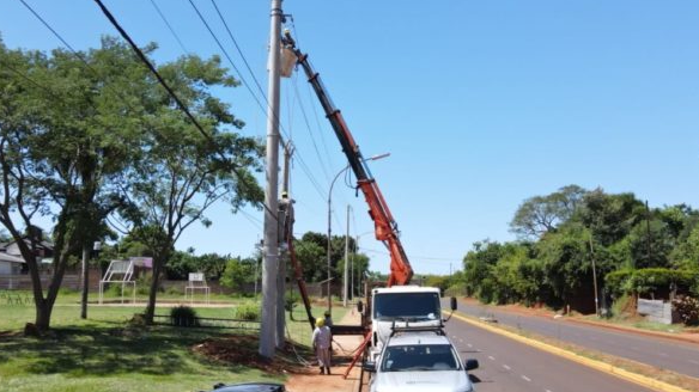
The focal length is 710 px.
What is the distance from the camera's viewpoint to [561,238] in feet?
232

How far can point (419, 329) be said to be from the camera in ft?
59.0

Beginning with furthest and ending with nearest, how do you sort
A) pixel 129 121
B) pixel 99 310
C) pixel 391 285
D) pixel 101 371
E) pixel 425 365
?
pixel 99 310 → pixel 391 285 → pixel 129 121 → pixel 101 371 → pixel 425 365

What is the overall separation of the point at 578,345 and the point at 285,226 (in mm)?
14193

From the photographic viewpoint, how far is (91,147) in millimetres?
20731

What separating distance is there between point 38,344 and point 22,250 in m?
3.92

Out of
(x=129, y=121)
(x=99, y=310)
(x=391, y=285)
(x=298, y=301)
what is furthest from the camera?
(x=298, y=301)

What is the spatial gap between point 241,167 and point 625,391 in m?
15.3

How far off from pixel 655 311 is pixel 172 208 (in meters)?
36.7

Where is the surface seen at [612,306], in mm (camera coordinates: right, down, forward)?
(22151, 9352, 59847)

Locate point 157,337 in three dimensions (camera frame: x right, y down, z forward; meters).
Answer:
(-6.36, 4.69, 23.09)

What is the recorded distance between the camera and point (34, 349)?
1767 centimetres

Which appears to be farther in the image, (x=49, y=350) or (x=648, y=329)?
(x=648, y=329)

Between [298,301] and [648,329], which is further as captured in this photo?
[298,301]

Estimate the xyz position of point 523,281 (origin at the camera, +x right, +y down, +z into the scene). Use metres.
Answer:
(19.22, 9.47, 78.19)

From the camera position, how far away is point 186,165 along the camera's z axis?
89.2 feet

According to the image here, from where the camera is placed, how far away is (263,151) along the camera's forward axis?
2782 centimetres

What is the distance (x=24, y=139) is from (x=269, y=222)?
24.0 ft

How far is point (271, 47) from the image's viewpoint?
70.9 feet

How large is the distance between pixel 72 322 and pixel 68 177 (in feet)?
27.5

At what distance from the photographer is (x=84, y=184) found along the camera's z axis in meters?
22.2

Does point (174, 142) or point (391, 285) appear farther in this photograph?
point (391, 285)

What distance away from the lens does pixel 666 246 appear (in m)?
68.4
